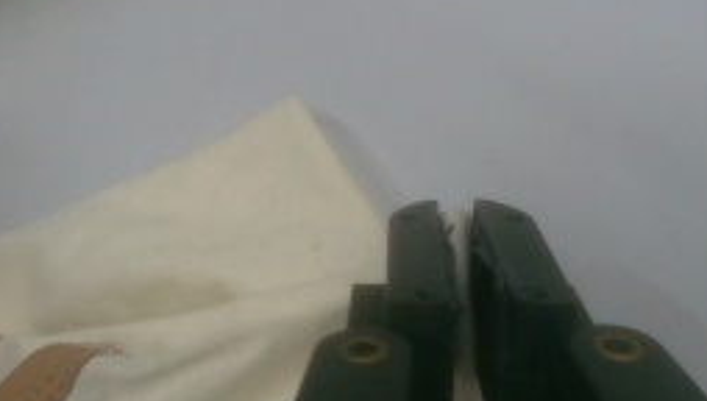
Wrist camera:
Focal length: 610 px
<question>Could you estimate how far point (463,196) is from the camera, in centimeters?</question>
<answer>That's 15.1 centimeters.</answer>
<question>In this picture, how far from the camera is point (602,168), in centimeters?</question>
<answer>Depth: 14.6 centimeters.</answer>
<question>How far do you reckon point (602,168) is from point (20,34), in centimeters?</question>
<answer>approx 21.0 centimeters</answer>
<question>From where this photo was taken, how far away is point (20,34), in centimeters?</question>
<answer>23.3 centimeters from the camera.</answer>
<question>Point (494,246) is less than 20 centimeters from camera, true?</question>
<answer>Yes.</answer>
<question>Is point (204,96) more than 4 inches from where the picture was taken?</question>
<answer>Yes.</answer>
